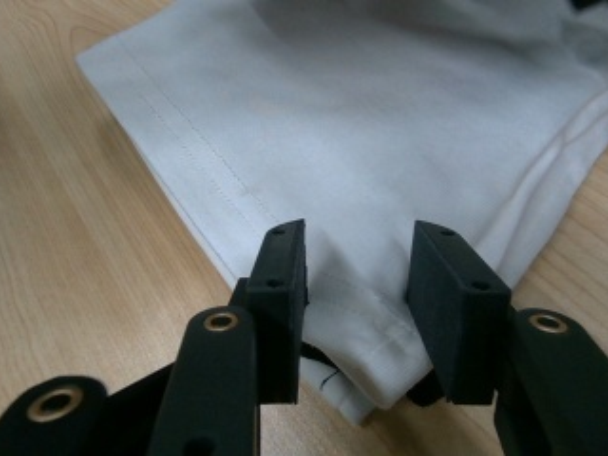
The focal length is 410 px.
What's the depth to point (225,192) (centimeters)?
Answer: The depth is 15.4 cm.
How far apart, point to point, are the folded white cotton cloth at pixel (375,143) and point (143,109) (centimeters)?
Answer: It comes to 11.0 cm.
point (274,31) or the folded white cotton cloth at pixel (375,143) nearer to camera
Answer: The folded white cotton cloth at pixel (375,143) is nearer the lens.
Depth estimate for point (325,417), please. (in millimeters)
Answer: Roughly 110 mm.
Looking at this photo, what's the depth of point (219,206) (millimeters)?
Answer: I'd say 152 mm.
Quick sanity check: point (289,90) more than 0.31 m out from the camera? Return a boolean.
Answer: False
